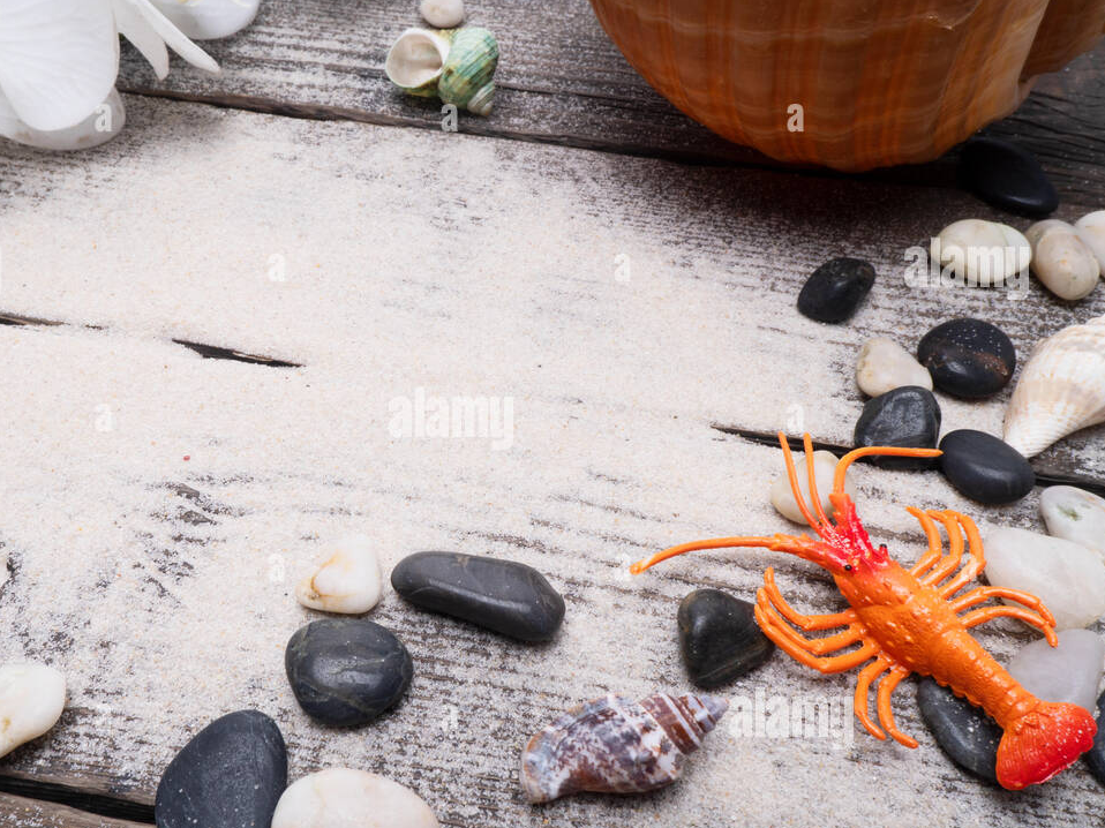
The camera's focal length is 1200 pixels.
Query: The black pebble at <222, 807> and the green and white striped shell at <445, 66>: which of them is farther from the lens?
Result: green and white striped shell
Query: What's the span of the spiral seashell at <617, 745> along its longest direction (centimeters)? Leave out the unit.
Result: 4
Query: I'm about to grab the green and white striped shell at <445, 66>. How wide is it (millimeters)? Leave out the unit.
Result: 22
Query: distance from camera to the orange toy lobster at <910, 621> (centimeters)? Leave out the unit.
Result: 25
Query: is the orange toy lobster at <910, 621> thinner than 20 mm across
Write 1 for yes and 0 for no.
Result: 0
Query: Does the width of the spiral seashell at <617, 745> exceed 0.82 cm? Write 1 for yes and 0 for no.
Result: 1
